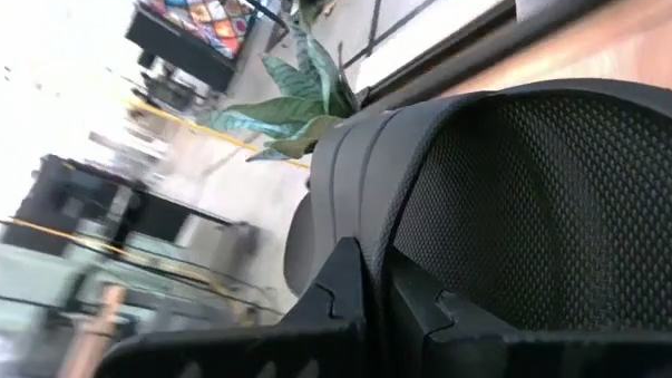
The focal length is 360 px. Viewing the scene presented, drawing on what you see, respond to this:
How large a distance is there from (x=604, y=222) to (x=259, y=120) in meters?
0.285

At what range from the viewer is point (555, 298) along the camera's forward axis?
0.377 feet

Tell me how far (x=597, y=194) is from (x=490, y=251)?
3.8 cm

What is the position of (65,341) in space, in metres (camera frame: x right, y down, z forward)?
(-1.747, 0.984, 2.302)

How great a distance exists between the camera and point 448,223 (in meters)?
0.139

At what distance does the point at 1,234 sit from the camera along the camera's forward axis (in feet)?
6.867

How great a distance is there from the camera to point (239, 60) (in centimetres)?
541.9

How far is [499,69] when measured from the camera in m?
0.392

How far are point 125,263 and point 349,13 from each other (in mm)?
2586

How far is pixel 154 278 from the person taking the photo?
248.7 centimetres

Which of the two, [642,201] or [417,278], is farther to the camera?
[642,201]

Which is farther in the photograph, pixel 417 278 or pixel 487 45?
pixel 487 45

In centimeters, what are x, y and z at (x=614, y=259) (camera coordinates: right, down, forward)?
(8.3, 2.1, 10.6)

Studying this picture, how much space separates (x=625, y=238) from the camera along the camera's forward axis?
104mm

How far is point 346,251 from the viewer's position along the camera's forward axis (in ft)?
0.313

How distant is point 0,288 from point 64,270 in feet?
1.076

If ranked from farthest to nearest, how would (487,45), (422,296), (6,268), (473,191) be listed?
(6,268), (487,45), (473,191), (422,296)
